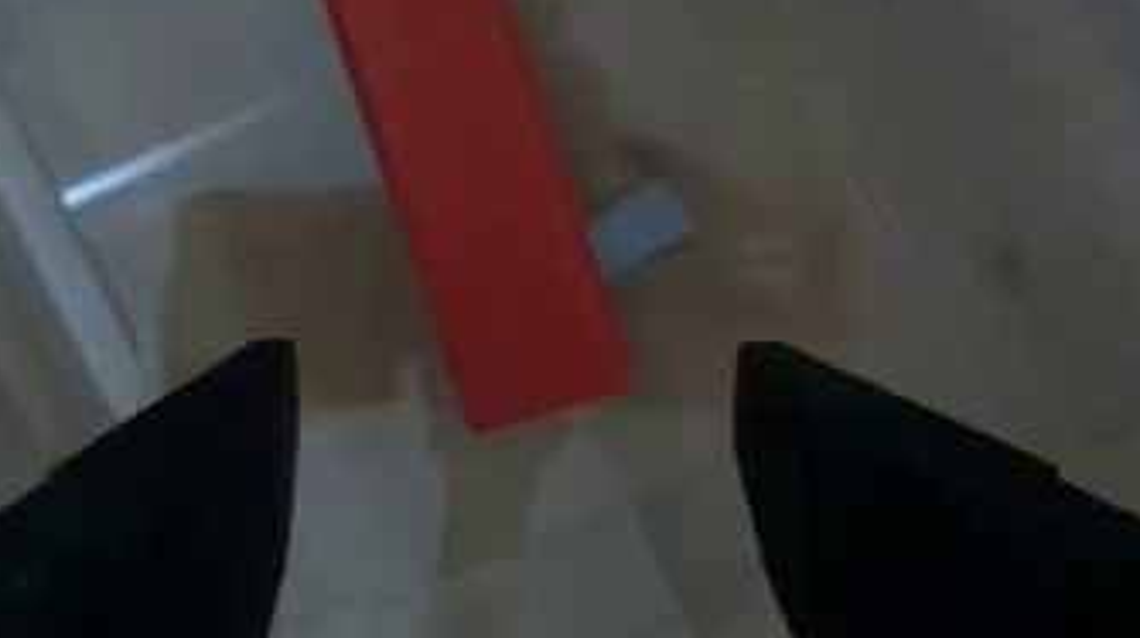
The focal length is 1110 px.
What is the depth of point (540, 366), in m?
0.150
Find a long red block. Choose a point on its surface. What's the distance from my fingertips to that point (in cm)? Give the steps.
Where the fingertips would meet: pixel (526, 385), depth ≈ 10.9 cm
Long red block: pixel (472, 168), depth ≈ 14.8 cm
Ahead = object depth - fingertip depth = 14.8 - 10.9 = 3.9 cm
Right of the fingertips ≈ -0.3 cm
Down from the fingertips ≈ -2.2 cm
Total distance = √(ahead² + right² + down²) = √(3.9² + (-0.3)² + (-2.2)²) = 4.5 cm
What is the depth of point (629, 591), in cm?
16.9
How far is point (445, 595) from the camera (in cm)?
17.1
